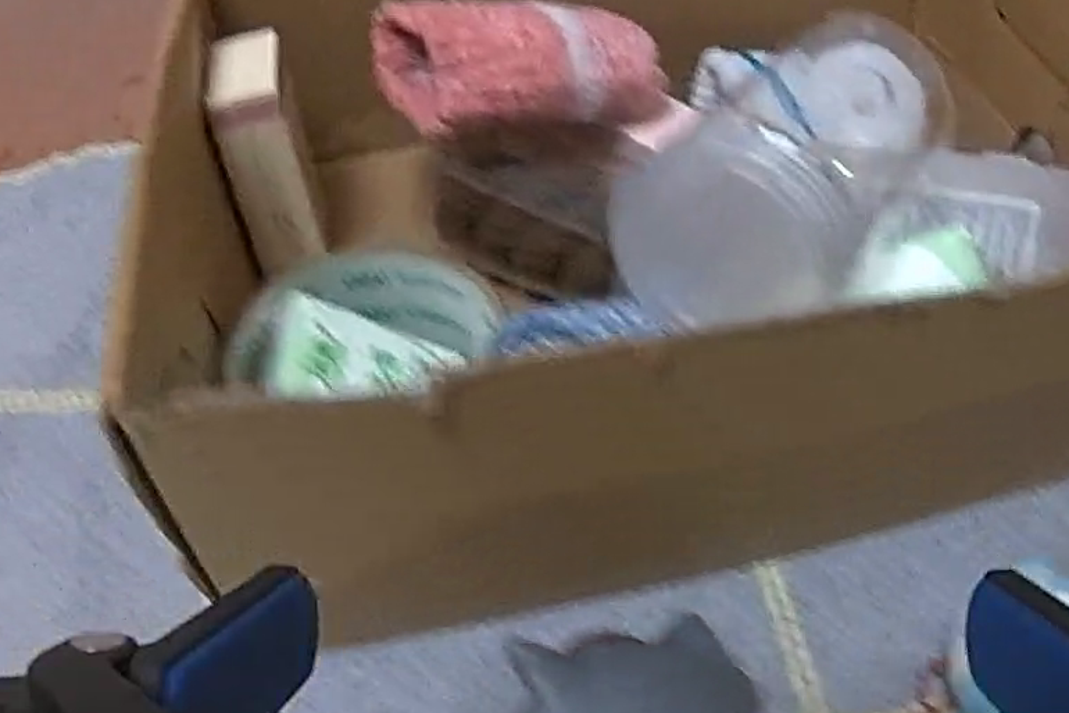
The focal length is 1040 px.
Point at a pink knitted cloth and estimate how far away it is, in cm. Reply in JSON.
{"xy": [517, 61], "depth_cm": 30.9}
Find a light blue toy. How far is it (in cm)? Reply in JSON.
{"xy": [1051, 673], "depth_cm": 10.8}
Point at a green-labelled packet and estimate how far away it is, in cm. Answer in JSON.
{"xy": [336, 346], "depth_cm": 27.1}
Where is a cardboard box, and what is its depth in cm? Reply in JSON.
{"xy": [701, 445], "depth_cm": 21.7}
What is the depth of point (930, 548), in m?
0.282
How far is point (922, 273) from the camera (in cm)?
24.7
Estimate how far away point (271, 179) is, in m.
0.317
